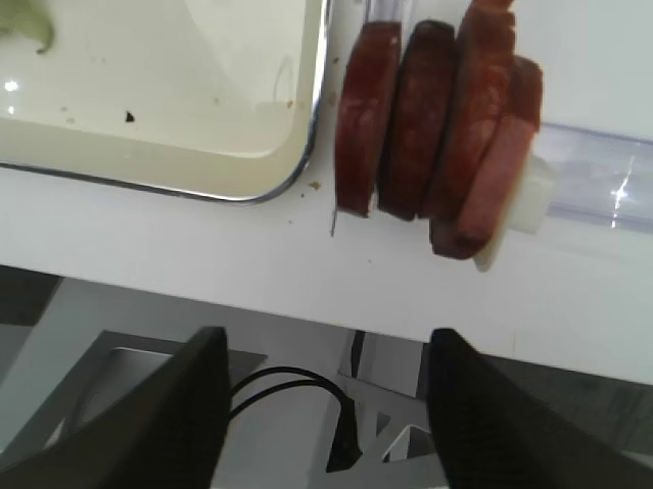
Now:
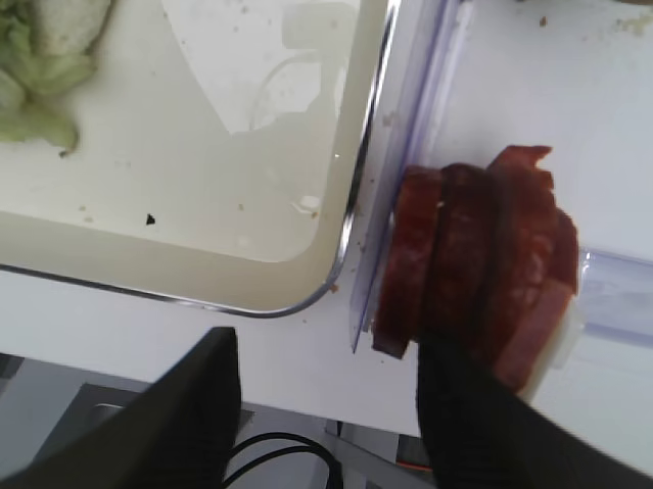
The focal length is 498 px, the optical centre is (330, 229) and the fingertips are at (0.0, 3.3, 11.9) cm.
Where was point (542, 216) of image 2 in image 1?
[499, 50]
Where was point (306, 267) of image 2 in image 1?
[283, 157]
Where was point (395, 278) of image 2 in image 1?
[347, 125]
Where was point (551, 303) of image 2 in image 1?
[512, 142]
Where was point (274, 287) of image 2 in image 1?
[253, 178]
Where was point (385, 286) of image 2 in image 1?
[339, 136]
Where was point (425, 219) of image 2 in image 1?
[378, 59]
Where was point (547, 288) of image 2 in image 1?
[507, 125]
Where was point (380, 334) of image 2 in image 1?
[342, 192]
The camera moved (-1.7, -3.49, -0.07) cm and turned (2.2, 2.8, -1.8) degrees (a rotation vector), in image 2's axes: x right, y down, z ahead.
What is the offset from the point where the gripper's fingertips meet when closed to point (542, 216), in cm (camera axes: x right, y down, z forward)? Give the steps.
Same point in image 1: (499, 50)
Lens distortion: small
Without the rotation = (499, 50) rotated by (-2.2, -2.8, 1.8) degrees = (475, 79)
Parallax in y = 79 - 216 = -137 px
Pixels from centre = 79 - 229 = -150 px
Depth = (focal length * move down - pixels from centre * move ahead) / parallax = (498 * (-3.49) - (-150) * (-0.07)) / (-137) = (-1738.02 - 10.5) / (-137) = -1748.52 / (-137) = 12.8 cm
Right of the camera = (x - centre x) * depth / focal length = (542 - 330) * 12.8 / 498 = 5.4 cm
Down from the camera = (y - centre y) * depth / focal length = (216 - 229) * 12.8 / 498 = -0.3 cm
Offset = (right, down, depth) - fingertips = (5.4, -0.3, 12.8) - (0.0, 3.3, 11.9) = (5.4, -3.6, 0.9) cm
Is that point where the fingertips would close? no
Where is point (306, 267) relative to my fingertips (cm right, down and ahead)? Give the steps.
Same point in image 1: (283, 157)
Lens distortion: small
Without the rotation = (283, 157) rotated by (-2.2, -2.8, 1.8) degrees = (261, 174)
Parallax in y = 174 - 267 = -93 px
Pixels from centre = 174 - 229 = -55 px
Depth = (focal length * move down - pixels from centre * move ahead) / parallax = (498 * (-3.49) - (-55) * (-0.07)) / (-93) = (-1738.02 - 3.85) / (-93) = -1741.87 / (-93) = 18.7 cm
Right of the camera = (x - centre x) * depth / focal length = (306 - 330) * 18.7 / 498 = -0.9 cm
Down from the camera = (y - centre y) * depth / focal length = (267 - 229) * 18.7 / 498 = 1.4 cm
Offset = (right, down, depth) - fingertips = (-0.9, 1.4, 18.7) - (0.0, 3.3, 11.9) = (-0.9, -1.9, 6.8) cm
Is that point where the fingertips would close? no
